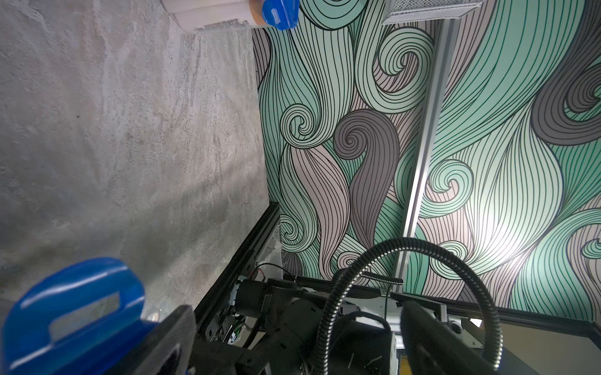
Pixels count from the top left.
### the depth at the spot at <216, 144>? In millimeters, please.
About 348 mm.

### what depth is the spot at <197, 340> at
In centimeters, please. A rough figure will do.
The depth is 15 cm.

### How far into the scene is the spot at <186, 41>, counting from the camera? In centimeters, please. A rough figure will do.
Around 28 cm.

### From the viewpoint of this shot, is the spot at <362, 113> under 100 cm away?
yep

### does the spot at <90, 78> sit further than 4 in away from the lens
yep

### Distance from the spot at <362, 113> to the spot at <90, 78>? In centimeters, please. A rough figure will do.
51 cm or so.

